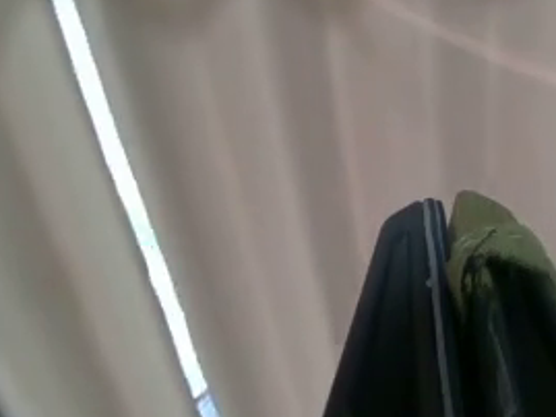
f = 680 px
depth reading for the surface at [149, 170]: 84 centimetres.
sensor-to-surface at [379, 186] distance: 89 centimetres.
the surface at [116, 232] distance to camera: 88 centimetres.
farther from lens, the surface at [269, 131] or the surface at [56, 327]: The surface at [56, 327].
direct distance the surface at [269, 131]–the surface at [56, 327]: 43 centimetres.
